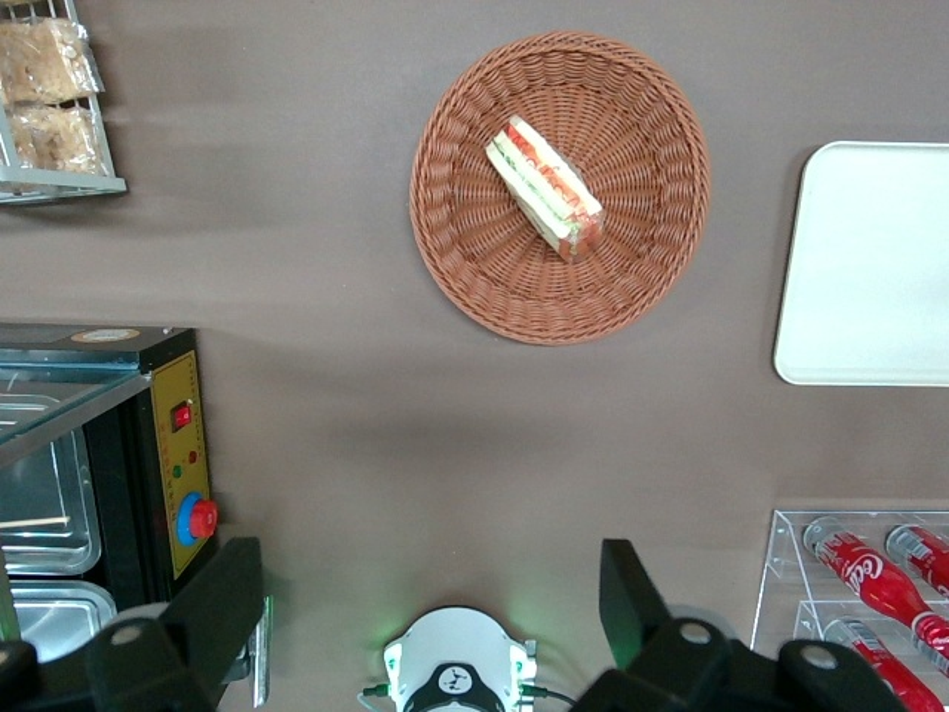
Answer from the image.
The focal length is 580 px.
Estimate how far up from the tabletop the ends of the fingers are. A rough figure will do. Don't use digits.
four hundred ninety-four millimetres
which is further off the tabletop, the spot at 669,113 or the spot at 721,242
the spot at 669,113
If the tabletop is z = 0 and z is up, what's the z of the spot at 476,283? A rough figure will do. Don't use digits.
twenty-eight millimetres
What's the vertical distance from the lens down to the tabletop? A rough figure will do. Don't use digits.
six hundred thirty-eight millimetres
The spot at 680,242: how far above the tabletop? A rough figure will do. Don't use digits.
forty-six millimetres
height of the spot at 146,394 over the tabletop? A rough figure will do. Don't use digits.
one hundred twenty millimetres
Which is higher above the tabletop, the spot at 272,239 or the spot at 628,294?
the spot at 628,294
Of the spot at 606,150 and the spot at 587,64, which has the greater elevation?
the spot at 587,64
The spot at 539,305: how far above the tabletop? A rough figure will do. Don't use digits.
twenty-two millimetres
